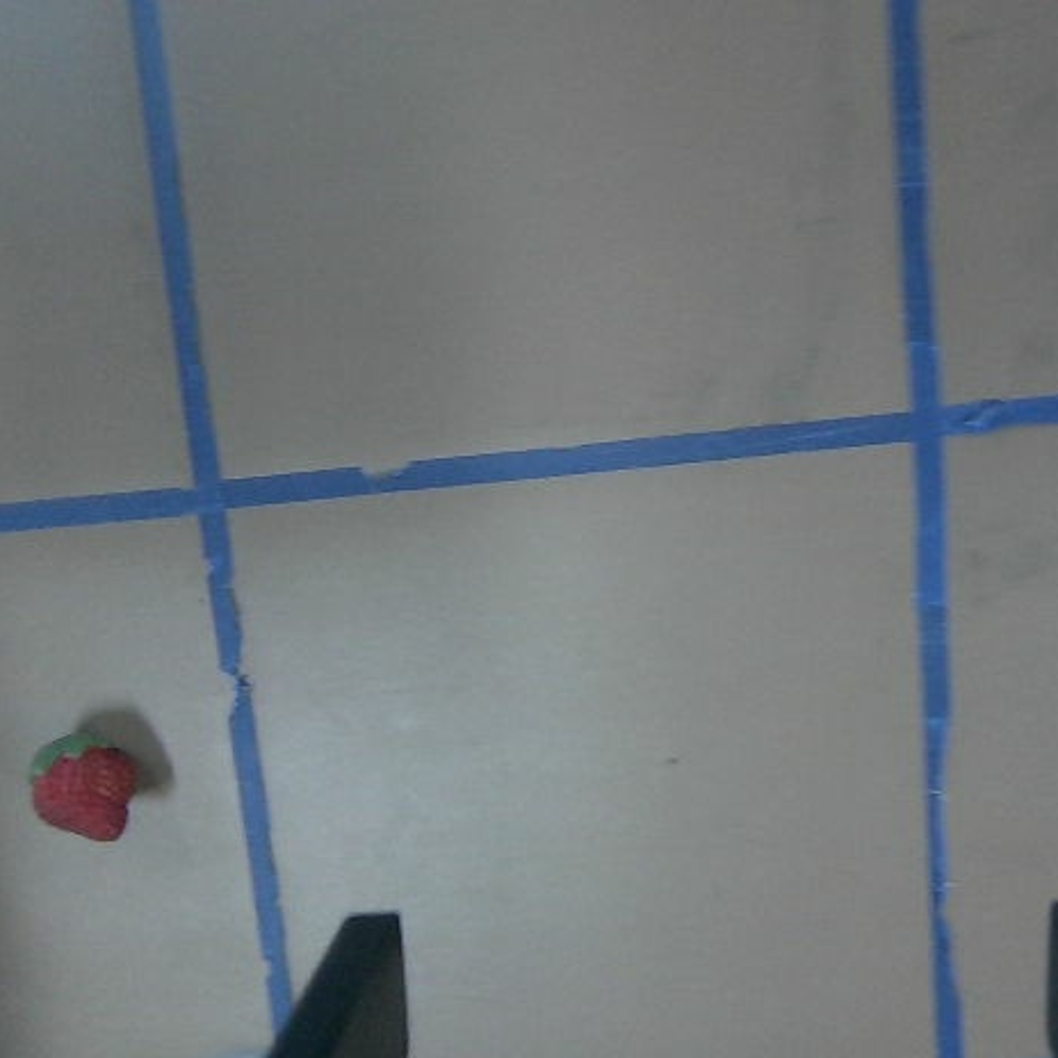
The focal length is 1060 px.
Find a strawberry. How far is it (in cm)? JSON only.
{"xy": [85, 780], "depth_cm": 36.4}
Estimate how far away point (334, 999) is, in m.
0.121
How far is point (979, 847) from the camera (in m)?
0.386
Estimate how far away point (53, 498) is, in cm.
37.2
